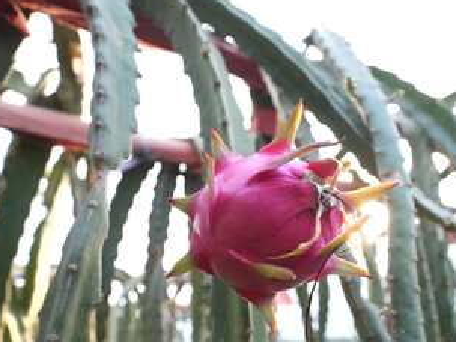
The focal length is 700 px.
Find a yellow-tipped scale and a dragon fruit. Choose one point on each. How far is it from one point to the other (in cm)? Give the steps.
Yellow-tipped scale: pixel (297, 154), depth ≈ 38.4 cm
Dragon fruit: pixel (273, 217), depth ≈ 36.3 cm
Offset in the image plane ≈ 3.7 cm
Depth offset = 38.4 - 36.3 = 2.1 cm
Distance = √(offset in the image plane² + depth offset²) = √(3.7² + 2.1²) = 4.3 cm
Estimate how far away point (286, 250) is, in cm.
36.2
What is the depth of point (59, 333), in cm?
34.9
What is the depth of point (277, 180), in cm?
37.7
